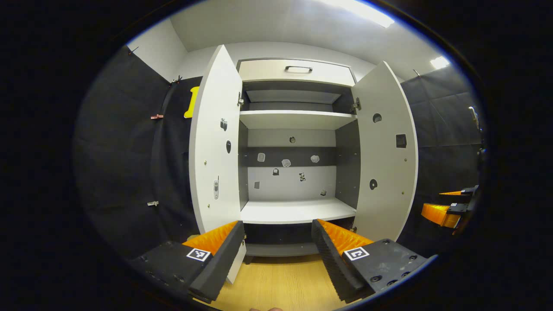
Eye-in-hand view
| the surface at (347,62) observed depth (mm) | 259 |
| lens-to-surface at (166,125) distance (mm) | 240 |
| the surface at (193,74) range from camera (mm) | 277 |
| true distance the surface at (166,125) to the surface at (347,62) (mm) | 504 |
